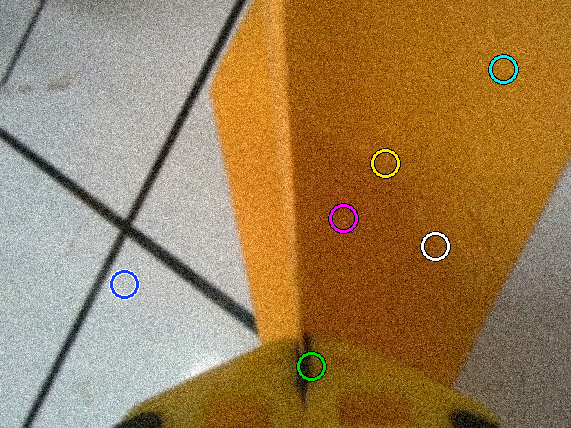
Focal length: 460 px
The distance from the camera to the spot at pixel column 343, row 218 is 11 centimeters.
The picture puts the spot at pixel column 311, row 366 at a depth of 8 centimeters.
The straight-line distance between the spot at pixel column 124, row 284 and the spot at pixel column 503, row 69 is 12 centimeters.
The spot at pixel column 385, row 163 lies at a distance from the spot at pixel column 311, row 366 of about 5 centimeters.
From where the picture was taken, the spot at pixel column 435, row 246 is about 10 centimeters away.
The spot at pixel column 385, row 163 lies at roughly 11 centimeters from the camera.
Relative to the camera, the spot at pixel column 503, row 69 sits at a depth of 10 centimeters.
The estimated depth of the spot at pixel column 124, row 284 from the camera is 15 centimeters.
